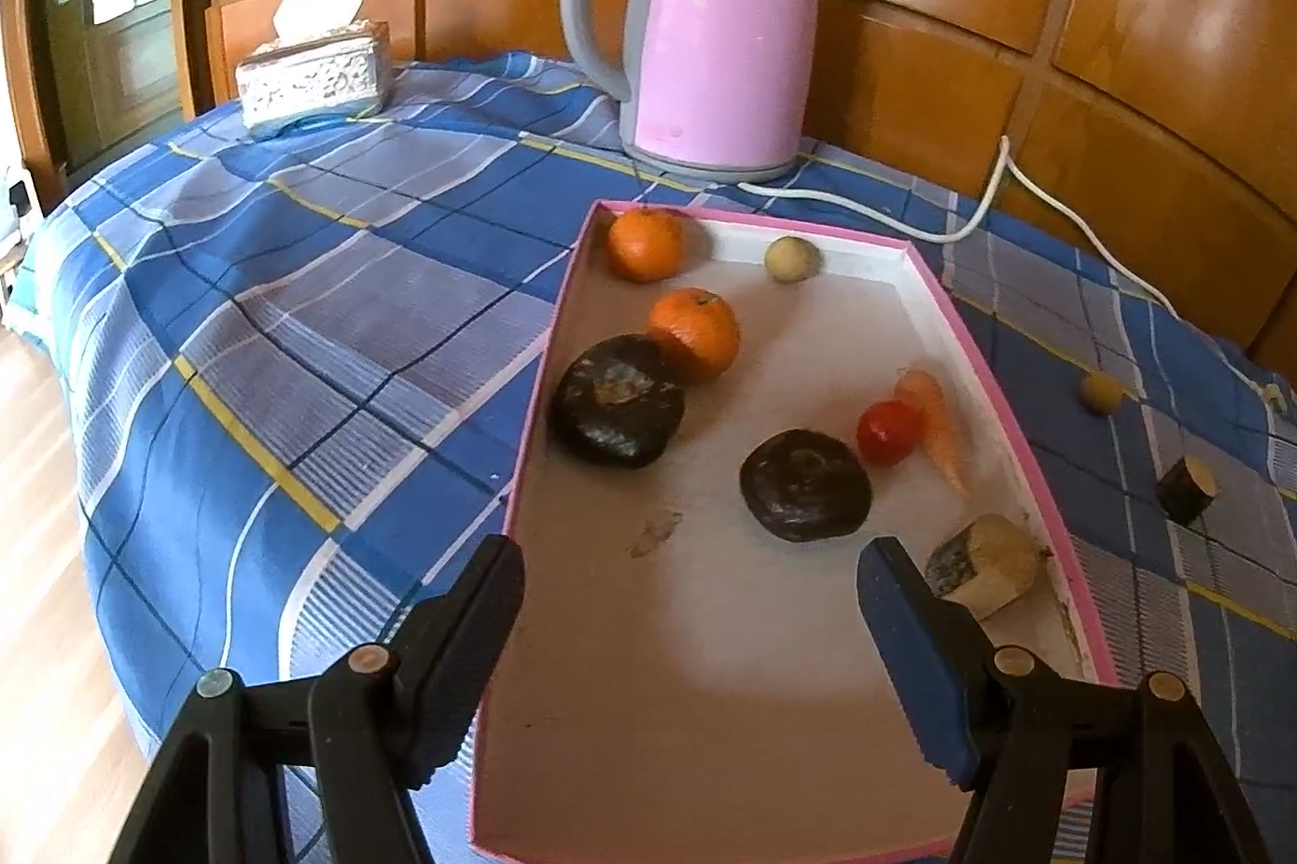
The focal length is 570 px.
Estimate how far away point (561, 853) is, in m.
0.110
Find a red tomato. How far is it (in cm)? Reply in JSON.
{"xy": [885, 432], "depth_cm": 21.3}
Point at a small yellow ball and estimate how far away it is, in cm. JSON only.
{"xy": [1102, 389], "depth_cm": 28.3}
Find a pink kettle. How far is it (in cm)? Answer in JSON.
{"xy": [716, 18], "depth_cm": 33.0}
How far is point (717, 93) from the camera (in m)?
0.365
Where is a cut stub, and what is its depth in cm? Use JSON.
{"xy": [983, 564], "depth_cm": 16.5}
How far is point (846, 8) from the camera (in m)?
0.451
